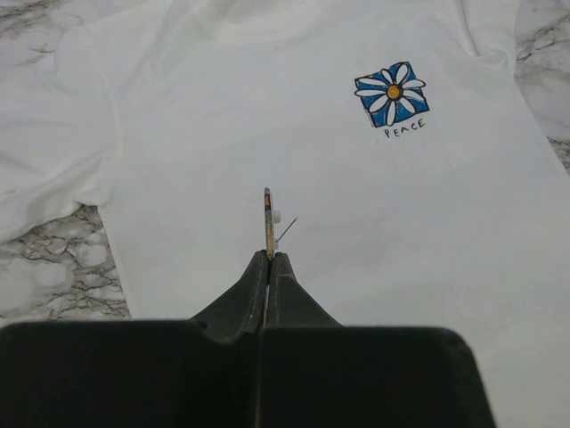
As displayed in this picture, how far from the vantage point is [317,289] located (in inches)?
13.51

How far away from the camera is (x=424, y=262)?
355mm

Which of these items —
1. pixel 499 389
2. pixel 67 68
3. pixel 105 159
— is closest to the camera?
pixel 499 389

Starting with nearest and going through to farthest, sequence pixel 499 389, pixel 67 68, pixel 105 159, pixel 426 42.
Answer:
pixel 499 389
pixel 105 159
pixel 67 68
pixel 426 42

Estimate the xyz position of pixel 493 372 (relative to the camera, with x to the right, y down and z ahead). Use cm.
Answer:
(19.8, 14.7, 33.0)

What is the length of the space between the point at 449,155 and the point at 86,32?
0.45 meters

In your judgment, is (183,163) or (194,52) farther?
(194,52)

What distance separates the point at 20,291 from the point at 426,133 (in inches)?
17.82

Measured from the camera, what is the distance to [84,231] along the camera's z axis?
351 mm

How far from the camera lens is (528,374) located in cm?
33.1

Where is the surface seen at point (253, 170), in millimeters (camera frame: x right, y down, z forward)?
(-36, -51, 374)

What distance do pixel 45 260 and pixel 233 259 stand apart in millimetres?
185

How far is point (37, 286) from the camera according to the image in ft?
1.10

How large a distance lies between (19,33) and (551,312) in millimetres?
667

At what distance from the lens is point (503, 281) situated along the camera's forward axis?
35.4 centimetres

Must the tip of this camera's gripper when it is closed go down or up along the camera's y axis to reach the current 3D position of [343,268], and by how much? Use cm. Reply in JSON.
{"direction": "down", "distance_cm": 3.2}

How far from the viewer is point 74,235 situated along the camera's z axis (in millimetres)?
349

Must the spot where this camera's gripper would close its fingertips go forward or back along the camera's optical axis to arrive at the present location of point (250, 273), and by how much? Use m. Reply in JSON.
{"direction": "back", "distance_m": 0.030}

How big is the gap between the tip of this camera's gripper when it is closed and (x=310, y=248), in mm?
207

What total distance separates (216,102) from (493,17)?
0.37 meters

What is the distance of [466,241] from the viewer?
363mm

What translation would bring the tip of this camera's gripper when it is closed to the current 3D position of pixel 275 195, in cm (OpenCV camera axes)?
(-0.6, -4.2, 21.8)

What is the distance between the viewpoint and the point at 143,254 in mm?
344

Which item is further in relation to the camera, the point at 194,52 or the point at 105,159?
the point at 194,52

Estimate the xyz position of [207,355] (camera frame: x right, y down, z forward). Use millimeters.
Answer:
(-10, 17, 43)

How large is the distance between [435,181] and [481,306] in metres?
0.14

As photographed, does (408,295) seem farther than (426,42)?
No
